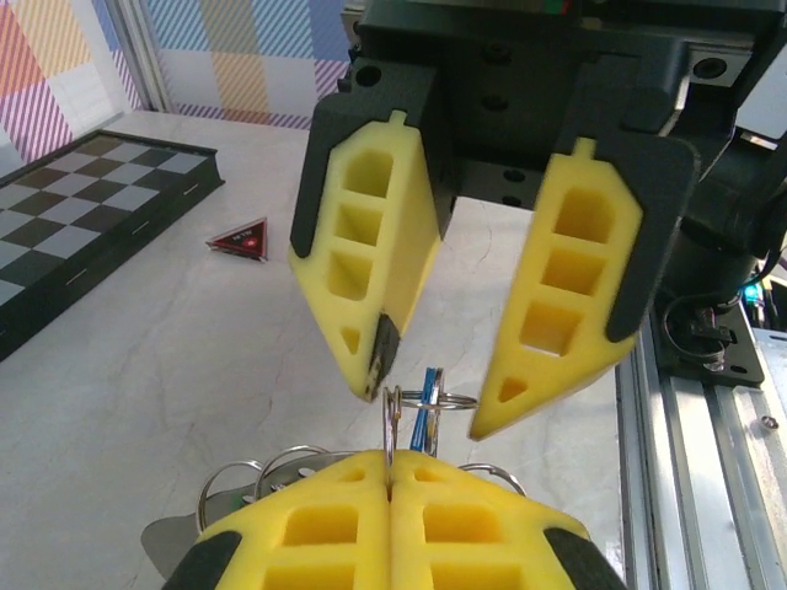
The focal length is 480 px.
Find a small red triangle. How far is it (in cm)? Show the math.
Pixel: (247, 240)
Opposite edges: (212, 239), (266, 239)
Span in the image = 266 − 212 = 54 px
Physical span ≈ 5.4 cm
Depth = focal length × physical span ÷ span in the image = 480 × 5.4 ÷ 54 = 48.0 cm
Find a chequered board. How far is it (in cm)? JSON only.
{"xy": [69, 202], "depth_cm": 47.4}
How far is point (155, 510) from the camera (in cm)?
28.6
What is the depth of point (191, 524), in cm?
27.8
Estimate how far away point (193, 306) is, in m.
0.420
